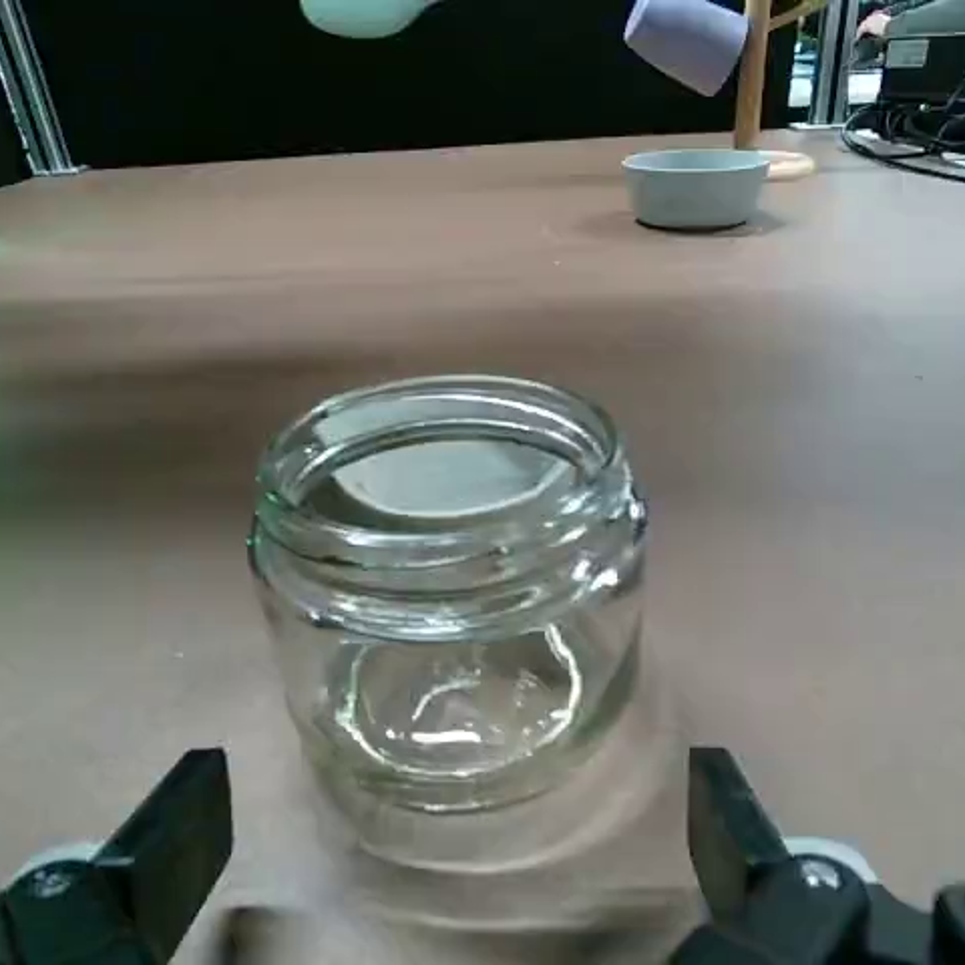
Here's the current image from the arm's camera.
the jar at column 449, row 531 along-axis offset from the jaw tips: 35mm
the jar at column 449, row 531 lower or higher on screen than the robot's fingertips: higher
